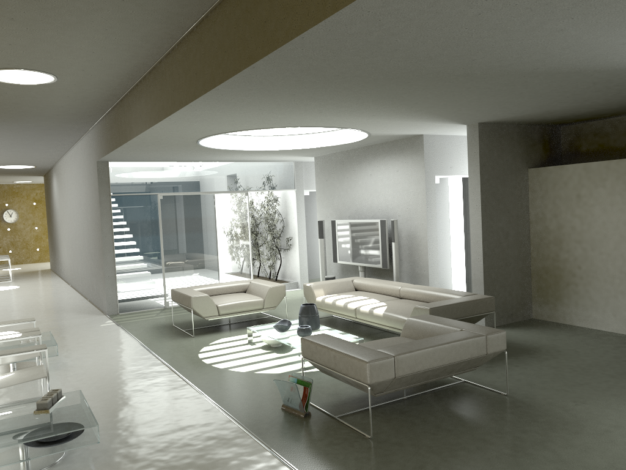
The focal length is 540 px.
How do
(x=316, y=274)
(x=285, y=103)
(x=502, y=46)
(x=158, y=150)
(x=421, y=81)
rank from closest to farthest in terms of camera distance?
(x=502, y=46), (x=421, y=81), (x=285, y=103), (x=158, y=150), (x=316, y=274)

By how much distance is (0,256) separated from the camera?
17.1 metres

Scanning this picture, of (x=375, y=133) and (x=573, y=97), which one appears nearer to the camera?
(x=573, y=97)

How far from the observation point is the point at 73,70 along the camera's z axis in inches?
229

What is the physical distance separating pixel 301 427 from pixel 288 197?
25.6 ft

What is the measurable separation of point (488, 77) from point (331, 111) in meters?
1.73

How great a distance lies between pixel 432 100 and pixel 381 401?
2901mm

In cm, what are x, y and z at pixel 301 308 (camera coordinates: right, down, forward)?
(-14, 91, 670)

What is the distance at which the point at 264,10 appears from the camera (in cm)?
349

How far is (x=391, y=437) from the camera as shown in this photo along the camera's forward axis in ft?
13.0

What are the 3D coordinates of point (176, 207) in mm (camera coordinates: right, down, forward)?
(-2542, -517, 10086)

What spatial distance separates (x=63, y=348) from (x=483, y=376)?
537cm

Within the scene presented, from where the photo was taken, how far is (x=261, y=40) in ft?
11.6

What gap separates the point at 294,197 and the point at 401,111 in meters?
5.76

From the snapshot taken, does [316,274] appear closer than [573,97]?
No

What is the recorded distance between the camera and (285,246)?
12.0m

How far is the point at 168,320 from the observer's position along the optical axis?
347 inches

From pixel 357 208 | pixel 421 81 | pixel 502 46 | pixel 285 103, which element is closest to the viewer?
pixel 502 46

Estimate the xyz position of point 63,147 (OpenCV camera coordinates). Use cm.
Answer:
(-549, -192, 1194)

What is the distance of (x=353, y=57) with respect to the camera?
12.0ft

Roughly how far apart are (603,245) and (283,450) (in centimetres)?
493

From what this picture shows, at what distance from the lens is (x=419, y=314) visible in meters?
5.95
